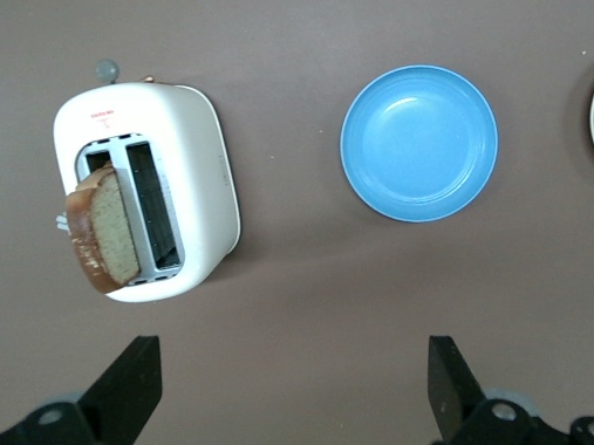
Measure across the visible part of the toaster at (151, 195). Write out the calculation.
True size ≈ 21.7 cm
Edges: (123, 83), (176, 295)
Size in the image = sqrt((176 - 123)^2 + (295 - 83)^2) = 219 px
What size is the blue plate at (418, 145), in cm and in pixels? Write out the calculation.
True size ≈ 19.8 cm
Edges: (341, 144), (497, 144)
Size in the image = 497 - 341 = 156 px
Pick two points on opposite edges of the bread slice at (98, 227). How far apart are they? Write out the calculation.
True size ≈ 10.4 cm
Edges: (86, 178), (115, 289)
Size in the image = sqrt((115 - 86)^2 + (289 - 178)^2) = 115 px
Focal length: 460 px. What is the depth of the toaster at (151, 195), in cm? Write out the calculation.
Distance = focal length * true size / size in the image = 460 * 21.7 / 219 = 45.6 cm
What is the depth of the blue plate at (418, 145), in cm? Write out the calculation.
Distance = focal length * true size / size in the image = 460 * 19.8 / 156 = 58.4 cm
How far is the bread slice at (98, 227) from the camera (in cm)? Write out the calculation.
Distance = focal length * true size / size in the image = 460 * 10.4 / 115 = 41.6 cm
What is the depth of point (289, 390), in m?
0.648
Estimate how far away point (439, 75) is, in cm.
56.8
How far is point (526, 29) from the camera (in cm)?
57.8
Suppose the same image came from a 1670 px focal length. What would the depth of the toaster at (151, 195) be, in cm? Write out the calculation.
Distance = focal length * true size / size in the image = 1670 * 21.7 / 219 = 165.5 cm
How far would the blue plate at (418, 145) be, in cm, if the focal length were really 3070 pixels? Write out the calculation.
Distance = focal length * true size / size in the image = 3070 * 19.8 / 156 = 389.7 cm
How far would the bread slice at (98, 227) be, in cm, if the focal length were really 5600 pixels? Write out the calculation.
Distance = focal length * true size / size in the image = 5600 * 10.4 / 115 = 506.4 cm
